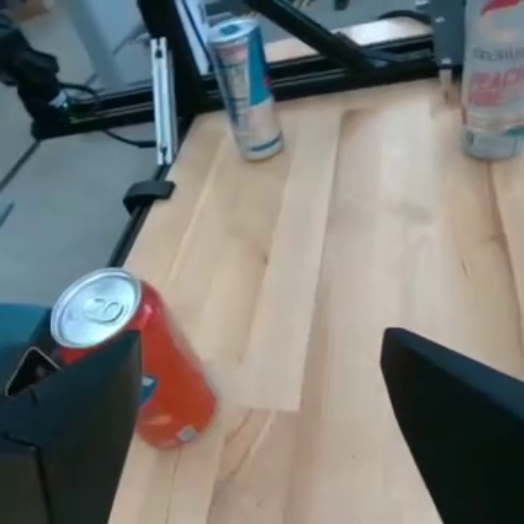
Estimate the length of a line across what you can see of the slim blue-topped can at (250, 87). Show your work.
Actual size: about 4.7 cm
Edges: (221, 94), (268, 84)
Size in pixels = sqrt((268 - 221)^2 + (94 - 84)^2) = 48 px
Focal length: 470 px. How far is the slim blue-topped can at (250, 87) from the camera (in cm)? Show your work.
Distance from the camera = focal length * actual size / size in pixels = 470 * 4.7 / 48 = 46.0 cm
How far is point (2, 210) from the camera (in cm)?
67.5
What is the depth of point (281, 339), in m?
0.353
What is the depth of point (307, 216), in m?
0.437
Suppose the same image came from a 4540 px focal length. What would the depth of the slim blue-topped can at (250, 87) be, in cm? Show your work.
Distance from the camera = focal length * actual size / size in pixels = 4540 * 4.7 / 48 = 444.5 cm
